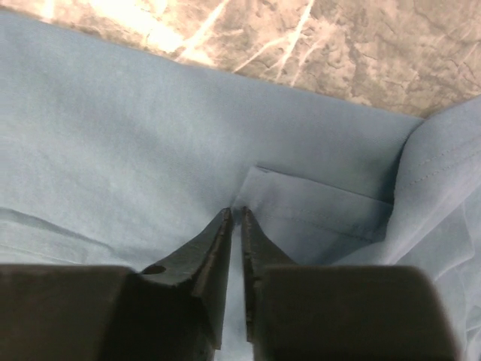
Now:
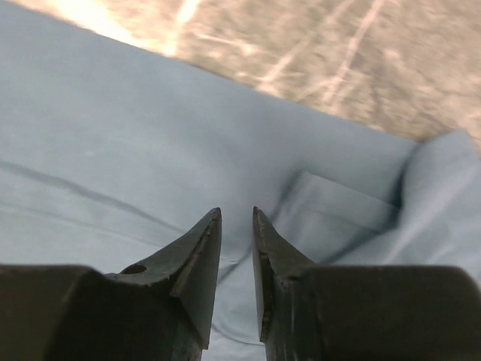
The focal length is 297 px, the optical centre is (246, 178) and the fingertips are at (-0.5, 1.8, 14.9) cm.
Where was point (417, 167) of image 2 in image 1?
[414, 153]
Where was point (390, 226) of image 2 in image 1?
[382, 230]
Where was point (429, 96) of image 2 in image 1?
[438, 50]
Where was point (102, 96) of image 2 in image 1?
out of view
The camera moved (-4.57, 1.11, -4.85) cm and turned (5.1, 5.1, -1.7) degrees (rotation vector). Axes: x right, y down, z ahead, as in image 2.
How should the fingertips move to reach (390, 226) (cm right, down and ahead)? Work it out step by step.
Same point in image 1: (382, 230)
Lens distortion: small
With the camera's turn undone = (382, 230) rotated by (-5.1, -5.1, 1.7) degrees = (352, 259)
Parallax in x = 352 - 390 = -38 px
Pixels from centre = 352 - 246 = 106 px
Depth = (focal length * move right - pixels from centre * move ahead) / parallax = (297 * (-4.57) - 106 * (-4.85)) / (-38) = (-1357.29 - (-514.1)) / (-38) = -843.19 / (-38) = 22.2 cm
Right of the camera = (x - centre x) * depth / focal length = (390 - 246) * 22.2 / 297 = 10.8 cm
Down from the camera = (y - centre y) * depth / focal length = (226 - 178) * 22.2 / 297 = 3.6 cm
Offset = (right, down, depth) - fingertips = (10.8, 3.6, 22.2) - (-0.5, 1.8, 14.9) = (11.3, 1.8, 7.3) cm
Between the fingers? no
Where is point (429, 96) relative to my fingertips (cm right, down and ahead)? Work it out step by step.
Same point in image 1: (438, 50)
Lens distortion: small
With the camera's turn undone = (438, 50) rotated by (-5.1, -5.1, 1.7) degrees = (400, 91)
Parallax in x = 400 - 429 = -29 px
Pixels from centre = 400 - 246 = 154 px
Depth = (focal length * move right - pixels from centre * move ahead) / parallax = (297 * (-4.57) - 154 * (-4.85)) / (-29) = (-1357.29 - (-746.9)) / (-29) = -610.39 / (-29) = 21.0 cm
Right of the camera ≈ 13.1 cm
Down from the camera ≈ -5.9 cm
Offset = (right, down, depth) - fingertips = (13.1, -5.9, 21.0) - (-0.5, 1.8, 14.9) = (13.6, -7.7, 6.1) cm
Between the fingers? no
